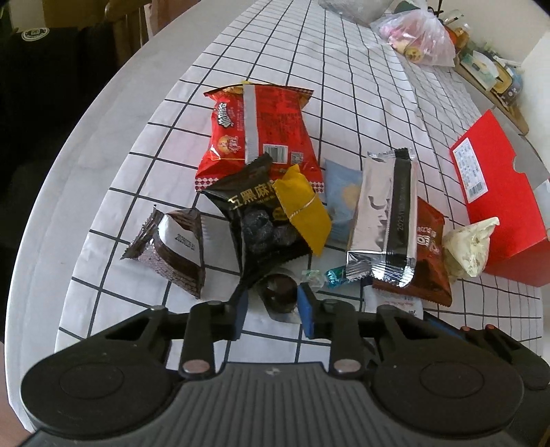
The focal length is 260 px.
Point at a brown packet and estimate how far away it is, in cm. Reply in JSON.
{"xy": [167, 244], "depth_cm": 12.8}
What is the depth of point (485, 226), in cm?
16.9
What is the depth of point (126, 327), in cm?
7.5
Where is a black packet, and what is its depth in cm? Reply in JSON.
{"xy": [266, 239], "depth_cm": 16.0}
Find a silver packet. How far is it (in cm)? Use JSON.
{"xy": [382, 238], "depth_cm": 15.8}
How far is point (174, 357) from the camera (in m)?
0.14
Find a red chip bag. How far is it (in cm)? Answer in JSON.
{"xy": [256, 120], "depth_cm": 18.6}
